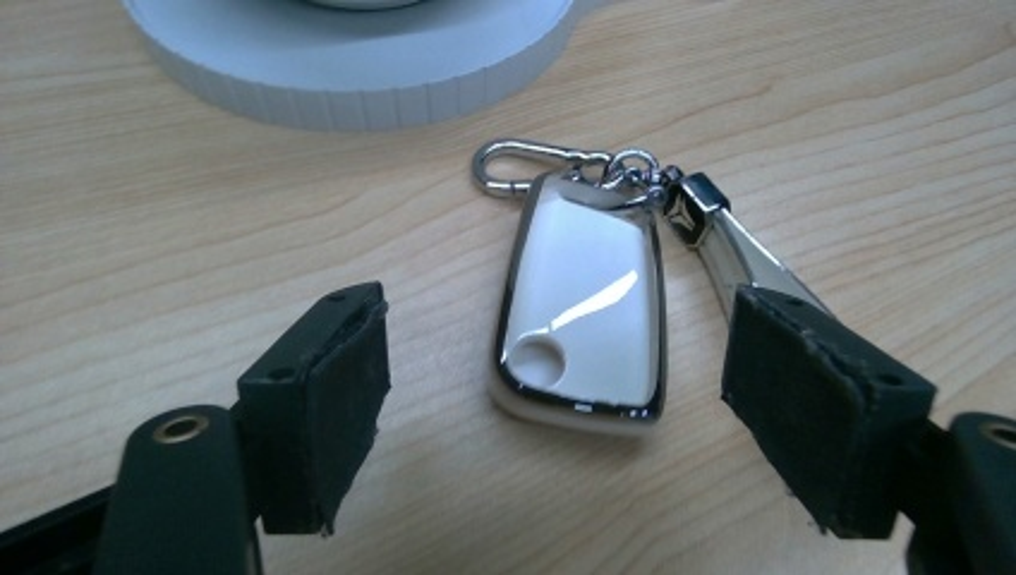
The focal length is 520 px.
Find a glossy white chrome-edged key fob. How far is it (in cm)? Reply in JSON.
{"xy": [581, 350], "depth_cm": 11.9}
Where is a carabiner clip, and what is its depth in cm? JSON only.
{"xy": [576, 159], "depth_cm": 15.9}
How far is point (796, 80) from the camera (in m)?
0.198
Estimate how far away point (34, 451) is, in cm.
11.0
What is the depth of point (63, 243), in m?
0.137
